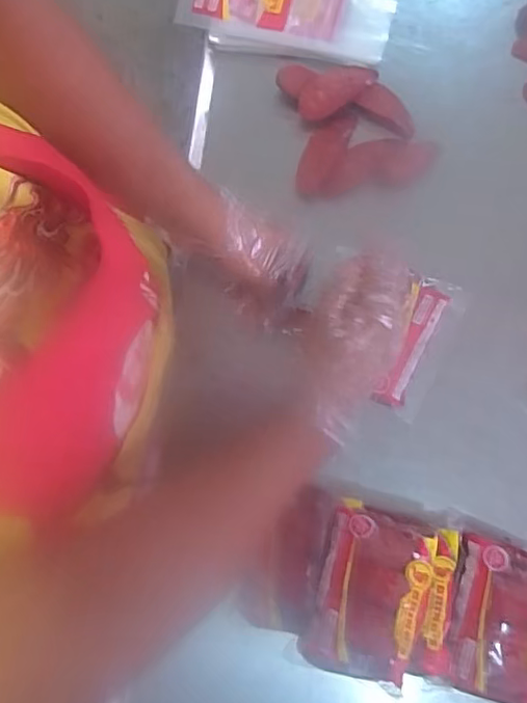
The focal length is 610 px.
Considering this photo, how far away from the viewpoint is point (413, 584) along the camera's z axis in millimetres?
525

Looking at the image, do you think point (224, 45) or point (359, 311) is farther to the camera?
point (224, 45)

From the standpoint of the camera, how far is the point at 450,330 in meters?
0.622

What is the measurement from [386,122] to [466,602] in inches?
19.55

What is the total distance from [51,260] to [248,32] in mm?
460

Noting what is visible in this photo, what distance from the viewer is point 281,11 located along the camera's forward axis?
66.8cm

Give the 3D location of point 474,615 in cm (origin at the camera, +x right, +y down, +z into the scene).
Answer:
(19.1, 23.8, 55.6)

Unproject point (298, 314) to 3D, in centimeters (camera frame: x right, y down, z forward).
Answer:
(3.7, -3.9, 62.0)

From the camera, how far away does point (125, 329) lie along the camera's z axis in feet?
1.326

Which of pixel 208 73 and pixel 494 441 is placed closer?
pixel 494 441

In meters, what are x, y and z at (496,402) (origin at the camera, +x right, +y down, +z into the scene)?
(0.240, 0.052, 0.619)

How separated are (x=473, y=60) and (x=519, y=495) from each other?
478mm

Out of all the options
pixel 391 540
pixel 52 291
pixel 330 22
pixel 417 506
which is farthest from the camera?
pixel 330 22

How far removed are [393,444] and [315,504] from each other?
0.098 meters

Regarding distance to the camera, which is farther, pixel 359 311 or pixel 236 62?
pixel 236 62

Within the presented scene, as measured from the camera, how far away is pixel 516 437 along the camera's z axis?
615mm

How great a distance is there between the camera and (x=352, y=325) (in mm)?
537

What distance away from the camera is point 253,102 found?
68.3cm

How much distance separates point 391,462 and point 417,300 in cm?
16.7

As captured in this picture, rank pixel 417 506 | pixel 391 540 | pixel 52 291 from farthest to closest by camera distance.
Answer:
pixel 417 506 → pixel 391 540 → pixel 52 291

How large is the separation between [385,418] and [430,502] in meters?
0.091

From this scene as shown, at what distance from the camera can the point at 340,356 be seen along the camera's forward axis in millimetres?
537

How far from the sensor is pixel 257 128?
27.03 inches
